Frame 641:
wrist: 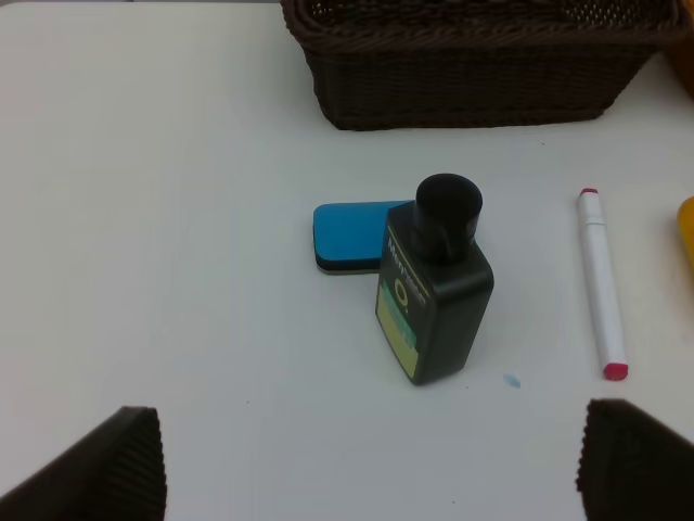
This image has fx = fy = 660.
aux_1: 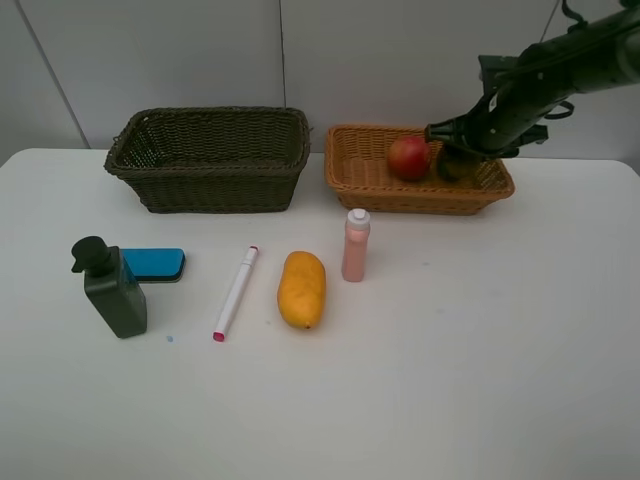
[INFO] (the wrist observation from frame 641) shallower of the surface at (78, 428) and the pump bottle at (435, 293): the pump bottle at (435, 293)
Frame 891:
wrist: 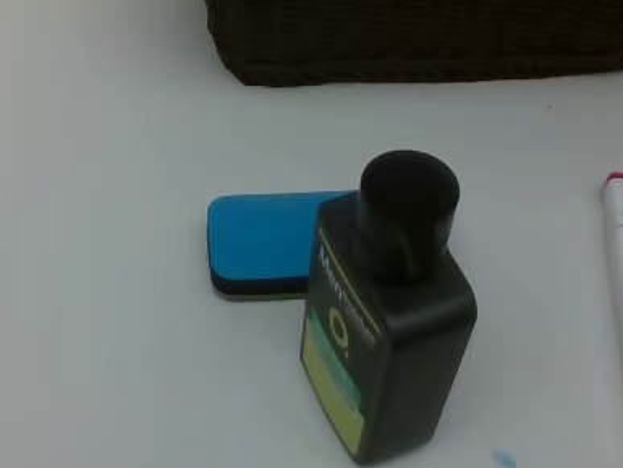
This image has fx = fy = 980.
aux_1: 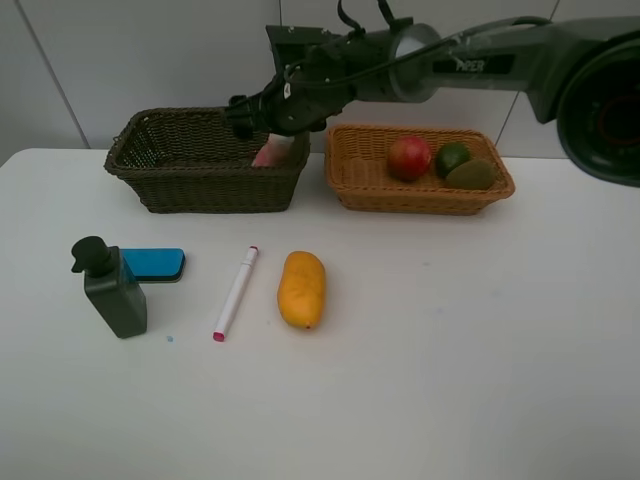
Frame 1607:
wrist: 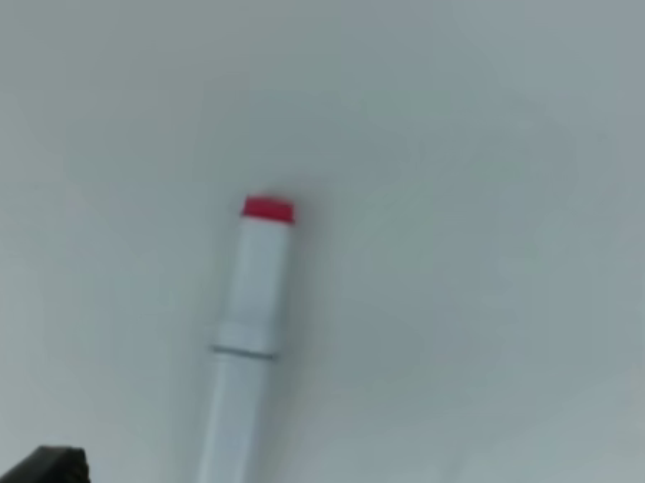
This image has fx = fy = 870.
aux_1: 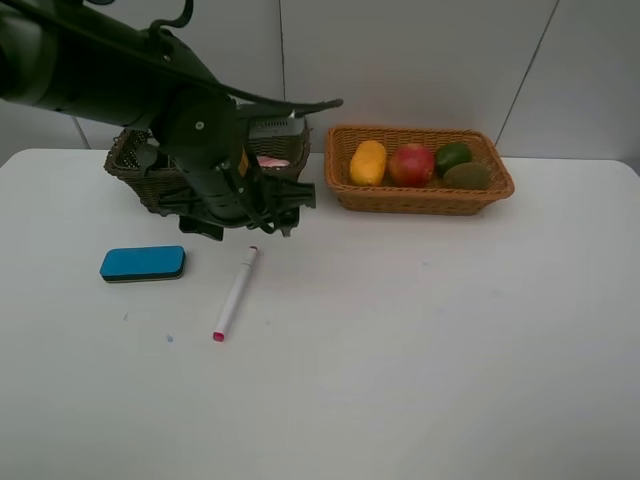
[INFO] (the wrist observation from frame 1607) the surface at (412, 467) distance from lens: 21.1 centimetres
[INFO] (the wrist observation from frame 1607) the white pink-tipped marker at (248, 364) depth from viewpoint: 19.7 centimetres
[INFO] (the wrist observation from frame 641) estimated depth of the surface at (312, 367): 40.4 centimetres
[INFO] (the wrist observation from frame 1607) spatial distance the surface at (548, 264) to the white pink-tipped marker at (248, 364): 7.8 centimetres
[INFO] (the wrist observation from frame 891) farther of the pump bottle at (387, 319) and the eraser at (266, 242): the eraser
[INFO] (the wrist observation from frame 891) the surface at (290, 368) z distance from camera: 42.4 centimetres
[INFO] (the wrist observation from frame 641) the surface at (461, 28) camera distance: 44.0 centimetres
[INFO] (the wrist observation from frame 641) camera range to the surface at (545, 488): 37.0 centimetres
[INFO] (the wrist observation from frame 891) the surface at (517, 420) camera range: 41.9 centimetres
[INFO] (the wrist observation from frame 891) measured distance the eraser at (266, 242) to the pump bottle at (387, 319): 13.2 centimetres
